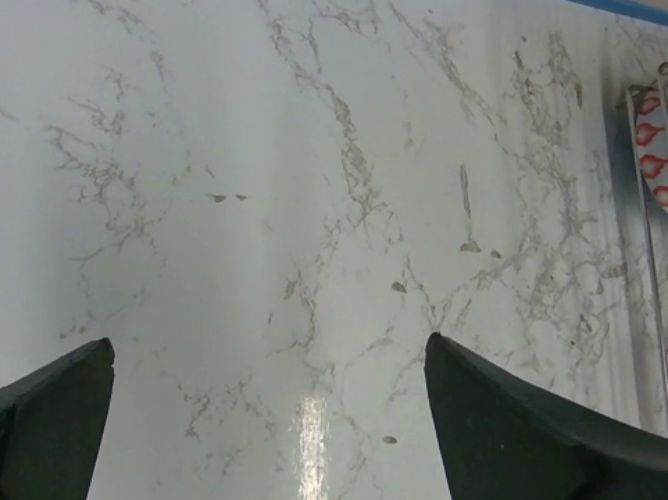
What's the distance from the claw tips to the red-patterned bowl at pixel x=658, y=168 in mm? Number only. 359
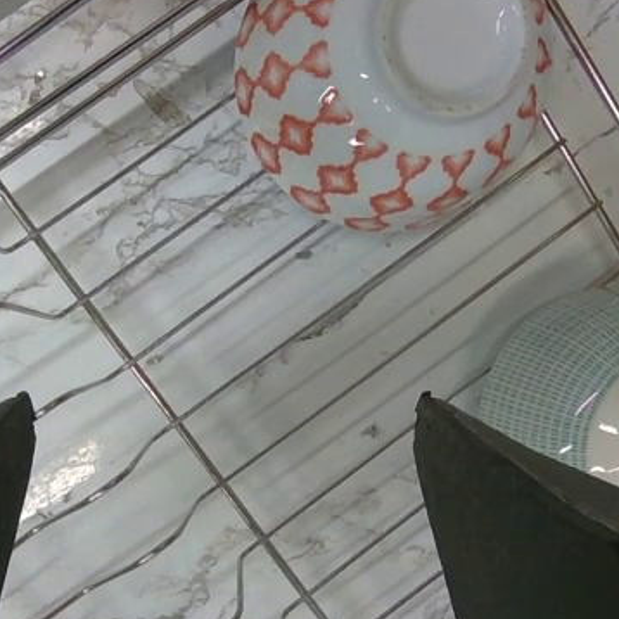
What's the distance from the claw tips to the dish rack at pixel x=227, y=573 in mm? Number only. 177
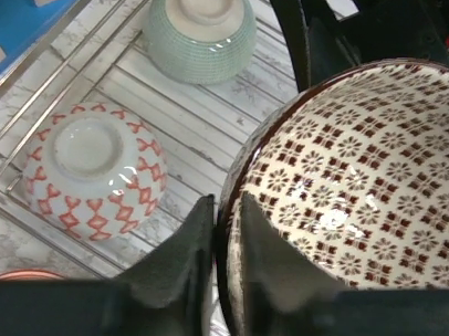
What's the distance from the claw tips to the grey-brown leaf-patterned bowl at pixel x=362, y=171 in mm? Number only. 61
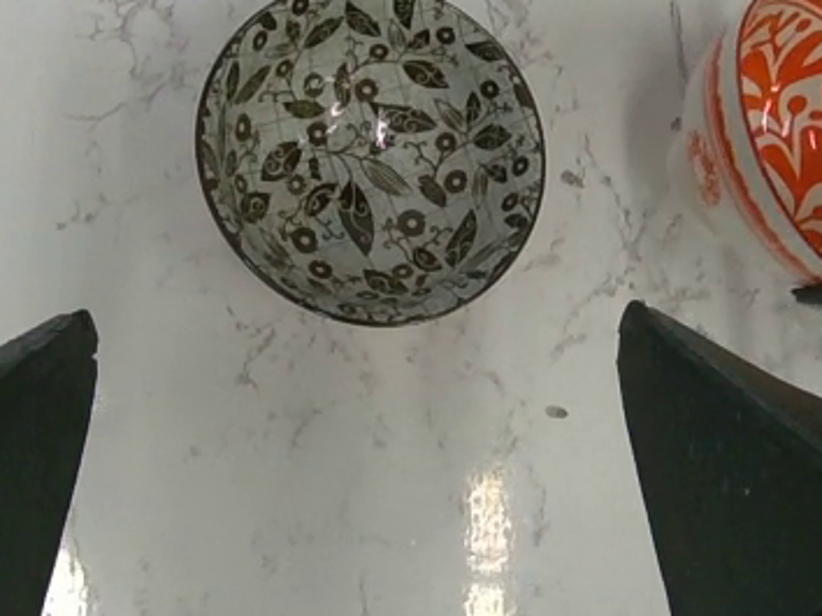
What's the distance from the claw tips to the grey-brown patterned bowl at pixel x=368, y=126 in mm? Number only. 205
